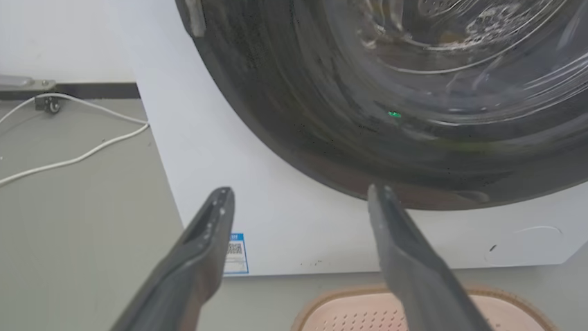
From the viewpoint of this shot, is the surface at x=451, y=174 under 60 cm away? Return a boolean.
true

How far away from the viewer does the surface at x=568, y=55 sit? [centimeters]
32.0

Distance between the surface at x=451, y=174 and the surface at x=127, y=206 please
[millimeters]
639

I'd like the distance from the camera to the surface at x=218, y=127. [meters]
0.352

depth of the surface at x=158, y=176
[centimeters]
78.8

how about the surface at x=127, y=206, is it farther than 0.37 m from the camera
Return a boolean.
true

